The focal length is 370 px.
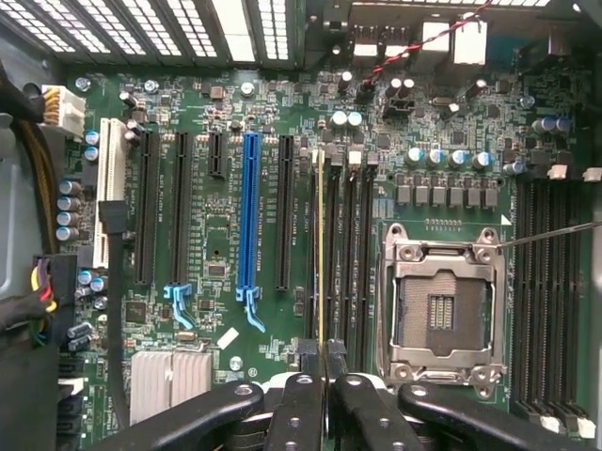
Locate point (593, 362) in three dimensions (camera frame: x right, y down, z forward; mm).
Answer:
(174, 78, 217)

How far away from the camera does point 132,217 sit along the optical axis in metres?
0.221

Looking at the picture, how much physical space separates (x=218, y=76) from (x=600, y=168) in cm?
22.6

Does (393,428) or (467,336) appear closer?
(393,428)

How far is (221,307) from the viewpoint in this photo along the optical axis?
0.221m

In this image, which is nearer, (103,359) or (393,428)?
(393,428)

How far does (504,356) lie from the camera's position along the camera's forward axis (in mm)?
220

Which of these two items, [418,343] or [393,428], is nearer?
[393,428]

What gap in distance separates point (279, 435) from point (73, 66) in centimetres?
24.5

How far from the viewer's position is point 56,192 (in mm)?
215

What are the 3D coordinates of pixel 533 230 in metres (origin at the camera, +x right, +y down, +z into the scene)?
(0.141, 0.000, 0.221)

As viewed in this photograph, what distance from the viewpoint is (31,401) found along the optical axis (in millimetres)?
177

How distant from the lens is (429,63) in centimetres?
21.1

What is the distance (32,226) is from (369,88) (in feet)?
0.679

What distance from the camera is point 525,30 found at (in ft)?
0.675

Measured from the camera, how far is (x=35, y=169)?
20.5 cm

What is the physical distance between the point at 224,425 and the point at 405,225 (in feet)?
0.536

